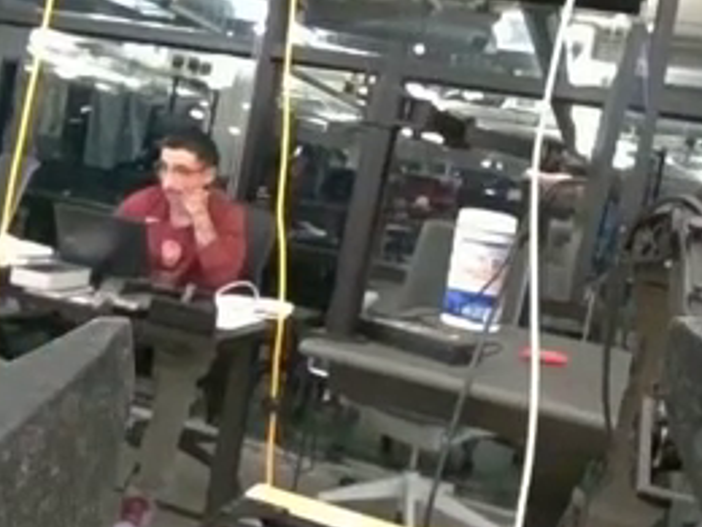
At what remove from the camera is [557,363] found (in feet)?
4.547

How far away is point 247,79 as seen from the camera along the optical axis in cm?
387.4

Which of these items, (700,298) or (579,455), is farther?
(579,455)

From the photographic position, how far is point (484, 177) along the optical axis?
3.567 meters

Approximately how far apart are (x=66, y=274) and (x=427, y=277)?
1018mm

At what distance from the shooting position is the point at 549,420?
44.06 inches

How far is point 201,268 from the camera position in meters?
2.767

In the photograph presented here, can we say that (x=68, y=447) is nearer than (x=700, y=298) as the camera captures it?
Yes

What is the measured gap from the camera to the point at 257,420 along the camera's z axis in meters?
2.806

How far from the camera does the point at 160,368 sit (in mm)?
2639

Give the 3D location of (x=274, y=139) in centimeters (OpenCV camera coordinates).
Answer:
(-33.1, -53.4, 370.7)

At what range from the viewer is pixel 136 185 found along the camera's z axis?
4.051m

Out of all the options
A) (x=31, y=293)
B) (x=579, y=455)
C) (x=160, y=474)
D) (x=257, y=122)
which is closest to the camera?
(x=579, y=455)

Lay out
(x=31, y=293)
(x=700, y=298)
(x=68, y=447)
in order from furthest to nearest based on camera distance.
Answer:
(x=31, y=293)
(x=700, y=298)
(x=68, y=447)

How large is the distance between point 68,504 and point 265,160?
367.1 cm

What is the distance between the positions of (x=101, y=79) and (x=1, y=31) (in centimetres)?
64.3

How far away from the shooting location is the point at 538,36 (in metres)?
3.545

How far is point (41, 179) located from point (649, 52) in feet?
9.185

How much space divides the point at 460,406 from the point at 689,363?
1.066 meters

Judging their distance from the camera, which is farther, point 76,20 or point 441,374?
point 76,20

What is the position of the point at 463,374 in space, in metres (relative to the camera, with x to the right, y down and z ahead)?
(0.151, 0.148, 1.204)

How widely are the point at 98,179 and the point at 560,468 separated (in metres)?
3.379

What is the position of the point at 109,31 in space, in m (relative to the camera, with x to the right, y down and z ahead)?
(-1.157, -1.111, 4.079)
